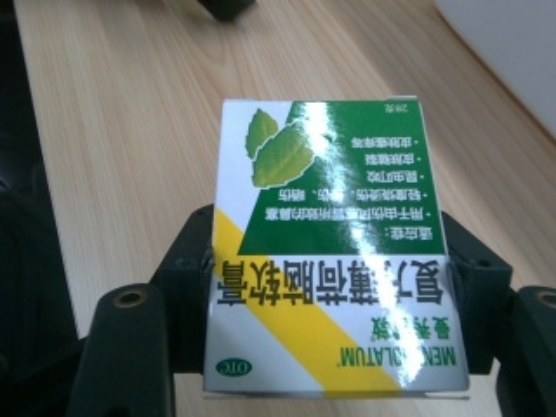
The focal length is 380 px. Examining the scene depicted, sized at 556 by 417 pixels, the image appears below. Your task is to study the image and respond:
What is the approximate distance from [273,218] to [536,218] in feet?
0.504

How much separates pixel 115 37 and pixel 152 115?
0.205ft

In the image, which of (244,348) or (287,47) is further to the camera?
(287,47)

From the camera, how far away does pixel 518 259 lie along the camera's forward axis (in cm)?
16.5

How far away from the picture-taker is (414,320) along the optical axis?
0.068 metres

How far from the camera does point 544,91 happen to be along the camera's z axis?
0.605 ft

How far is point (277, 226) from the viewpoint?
0.077m

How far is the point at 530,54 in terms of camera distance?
0.602 feet

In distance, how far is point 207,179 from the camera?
18.1 centimetres

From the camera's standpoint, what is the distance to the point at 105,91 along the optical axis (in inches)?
8.00

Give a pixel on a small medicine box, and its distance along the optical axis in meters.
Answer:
[330,252], 0.074 meters

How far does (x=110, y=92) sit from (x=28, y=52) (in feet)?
0.194

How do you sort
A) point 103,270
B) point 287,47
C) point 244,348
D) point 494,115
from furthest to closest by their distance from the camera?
1. point 287,47
2. point 494,115
3. point 103,270
4. point 244,348

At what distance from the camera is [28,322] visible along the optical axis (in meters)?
0.216

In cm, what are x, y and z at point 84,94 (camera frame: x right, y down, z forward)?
(-10.4, -6.1, 20.3)

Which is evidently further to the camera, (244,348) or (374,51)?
(374,51)

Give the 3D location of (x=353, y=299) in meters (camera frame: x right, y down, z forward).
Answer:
(0.014, 0.017, 0.070)

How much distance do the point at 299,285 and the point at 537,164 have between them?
0.172 meters
